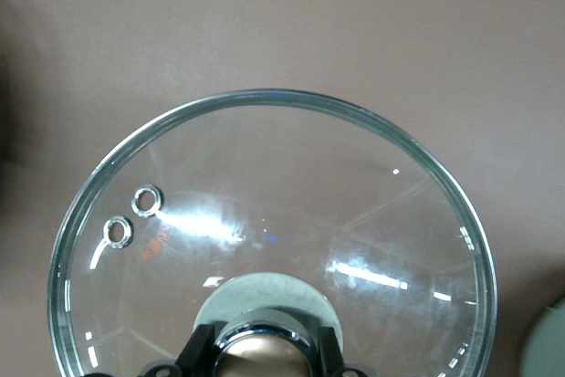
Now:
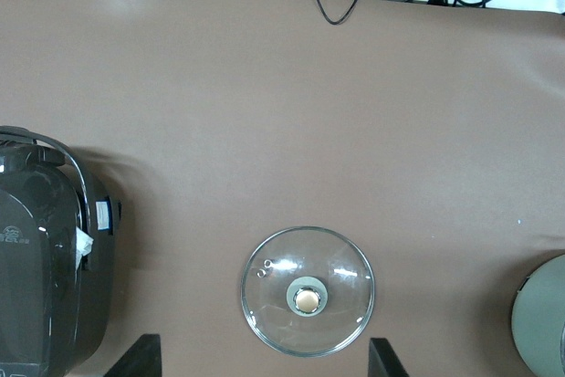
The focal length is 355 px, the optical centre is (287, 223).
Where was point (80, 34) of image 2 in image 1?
out of view
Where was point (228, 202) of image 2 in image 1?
[147, 86]
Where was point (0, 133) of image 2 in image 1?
out of view
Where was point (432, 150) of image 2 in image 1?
[480, 62]
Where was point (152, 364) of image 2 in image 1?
on the gripper
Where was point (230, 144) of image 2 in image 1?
out of view
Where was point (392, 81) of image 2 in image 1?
out of view
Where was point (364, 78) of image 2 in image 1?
out of view
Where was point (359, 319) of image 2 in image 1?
hidden
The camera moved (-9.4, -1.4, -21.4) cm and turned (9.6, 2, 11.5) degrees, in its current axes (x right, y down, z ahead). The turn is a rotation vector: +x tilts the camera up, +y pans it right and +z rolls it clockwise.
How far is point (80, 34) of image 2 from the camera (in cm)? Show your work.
Same point in image 1: out of view, so can't triangulate
Depth by eye: about 62.8 cm
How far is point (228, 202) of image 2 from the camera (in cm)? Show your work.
Same point in image 1: (147, 86)
Lens distortion: small
Without the rotation = (147, 86) rotated by (-9.6, -2, -11.5) degrees = (121, 179)
Disparity in x = 121 - 228 = -107 px
Pixels from centre = 121 - 287 = -166 px
Depth = (focal length * move right - pixels from centre * move ahead) / disparity = (355 * (-9.4) - (-166) * (-21.4)) / (-107) = (-3337 - 3552.4) / (-107) = -6889.4 / (-107) = 64.4 cm
